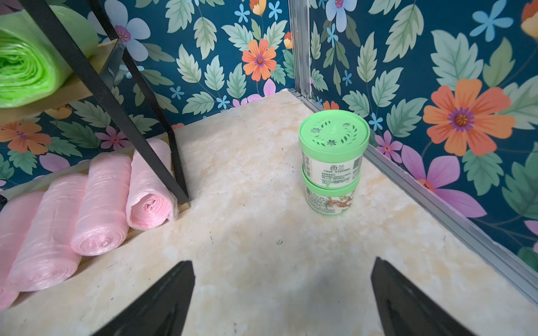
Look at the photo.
How far am I from the pale pink roll near (101, 228), measured at the fingertips?
=> 9.1 in
